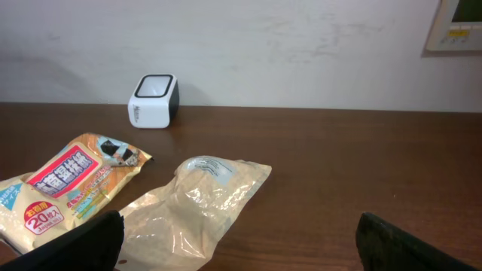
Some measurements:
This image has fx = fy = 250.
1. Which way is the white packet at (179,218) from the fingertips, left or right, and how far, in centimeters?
left 6.5 cm
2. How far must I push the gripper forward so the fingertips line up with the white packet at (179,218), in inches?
5.1 in
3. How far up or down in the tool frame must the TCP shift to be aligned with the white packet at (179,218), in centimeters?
down 12.2 cm
